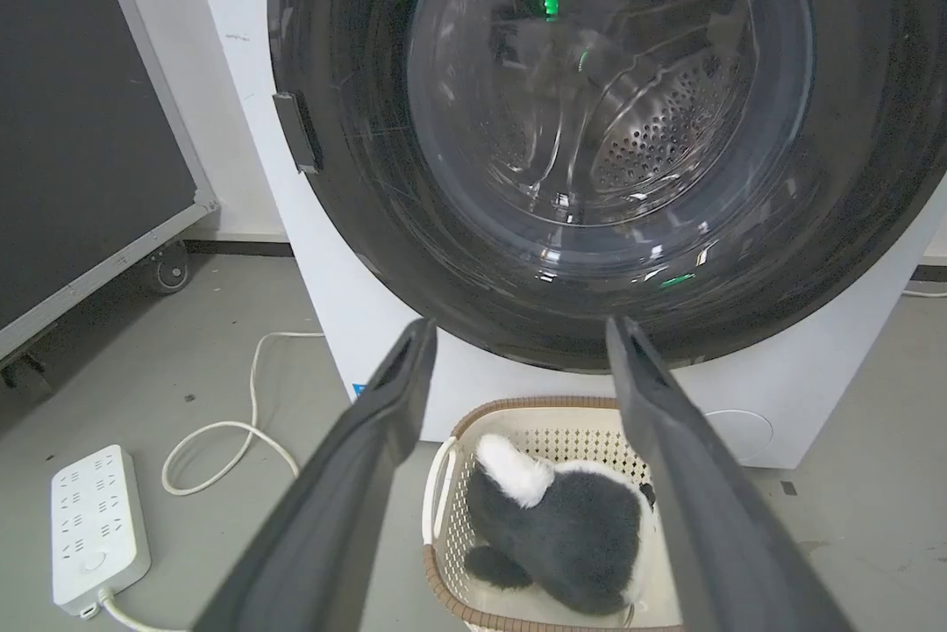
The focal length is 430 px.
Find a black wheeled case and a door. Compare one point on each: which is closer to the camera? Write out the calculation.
Black wheeled case: at (63, 159), depth: about 73.0 cm
Door: at (371, 219), depth: about 37.4 cm
Depths: 37.4 < 73.0
Answer: door
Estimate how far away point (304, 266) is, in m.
0.45
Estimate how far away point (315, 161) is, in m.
0.34
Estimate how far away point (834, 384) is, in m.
0.47
